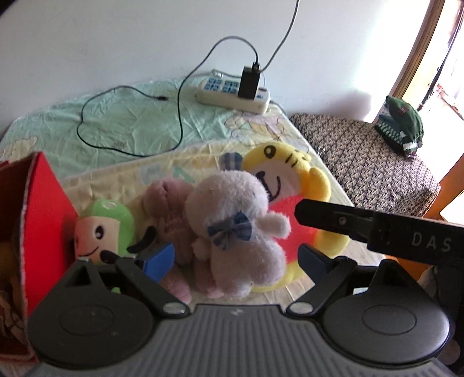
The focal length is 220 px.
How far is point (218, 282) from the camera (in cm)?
18.2
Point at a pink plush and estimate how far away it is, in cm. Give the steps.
Location: (228, 212)
Edge pixels: (203, 180), (273, 283)
Size in the image = √((273 - 203)² + (283 - 180)²) = 125 px
True size ≈ 11.0 cm
Depth = focal length × true size / size in the image = 220 × 11.0 / 125 = 19.4 cm
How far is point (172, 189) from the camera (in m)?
0.234
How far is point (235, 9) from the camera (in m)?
0.415
